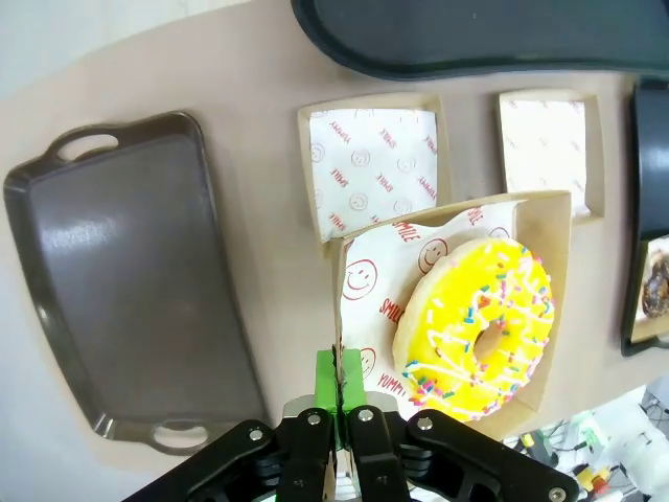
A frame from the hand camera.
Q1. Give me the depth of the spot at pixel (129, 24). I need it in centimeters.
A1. Estimated at 31.1 centimeters.

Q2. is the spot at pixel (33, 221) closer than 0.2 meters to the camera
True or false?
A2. False

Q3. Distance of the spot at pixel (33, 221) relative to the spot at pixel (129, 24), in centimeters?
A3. 26.1 centimeters

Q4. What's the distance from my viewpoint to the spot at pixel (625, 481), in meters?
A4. It's about 0.700 meters away.

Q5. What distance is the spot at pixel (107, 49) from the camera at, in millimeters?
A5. Roughly 317 millimeters from the viewpoint.

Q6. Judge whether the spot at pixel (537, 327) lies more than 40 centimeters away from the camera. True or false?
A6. False

